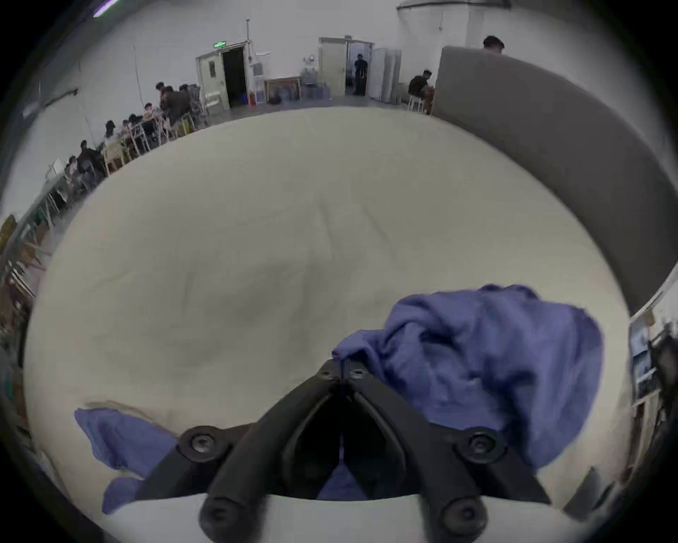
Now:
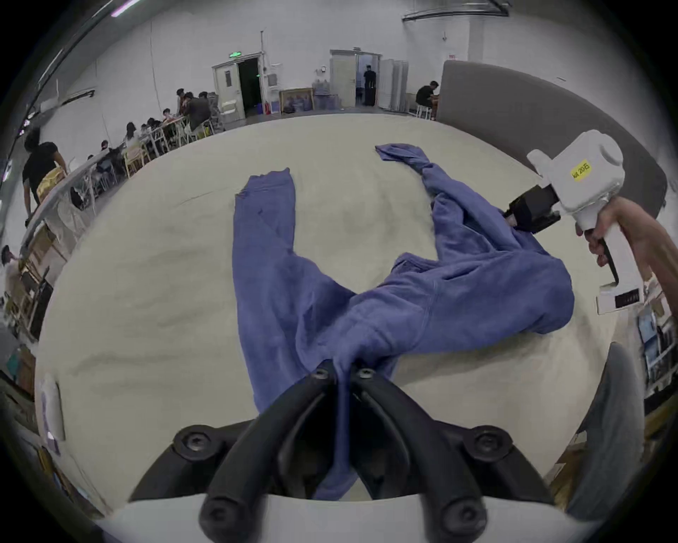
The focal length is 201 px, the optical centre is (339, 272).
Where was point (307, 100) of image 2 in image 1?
[294, 89]
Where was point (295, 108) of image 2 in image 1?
[281, 98]
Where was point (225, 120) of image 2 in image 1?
[208, 112]
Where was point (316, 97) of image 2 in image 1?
[304, 87]
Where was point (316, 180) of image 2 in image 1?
[209, 265]
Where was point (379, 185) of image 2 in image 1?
[294, 277]
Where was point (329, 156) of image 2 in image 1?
[249, 200]
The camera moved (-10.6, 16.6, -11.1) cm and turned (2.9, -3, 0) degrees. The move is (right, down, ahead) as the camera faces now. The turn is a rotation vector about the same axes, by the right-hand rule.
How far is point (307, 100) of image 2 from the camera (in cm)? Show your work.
Match in image 1: (294, 89)
Lens distortion: too large to triangulate
Depth by eye ≈ 434.6 cm
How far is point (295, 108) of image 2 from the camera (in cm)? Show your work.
Match in image 1: (281, 98)
Lens distortion: too large to triangulate
Depth by eye ≈ 440.1 cm
